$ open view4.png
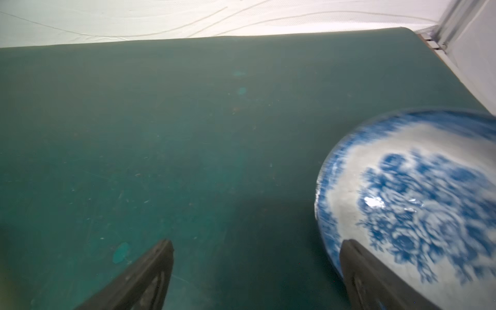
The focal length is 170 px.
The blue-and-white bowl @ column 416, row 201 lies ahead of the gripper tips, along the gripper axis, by 4.4 cm.
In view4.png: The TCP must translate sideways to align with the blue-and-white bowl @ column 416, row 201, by 12.9 cm to the right.
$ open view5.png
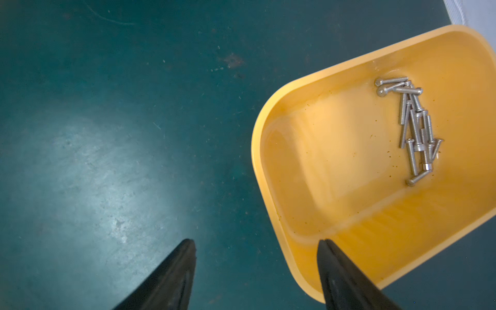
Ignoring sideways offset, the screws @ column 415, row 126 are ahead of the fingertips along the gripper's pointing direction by 15.1 cm.
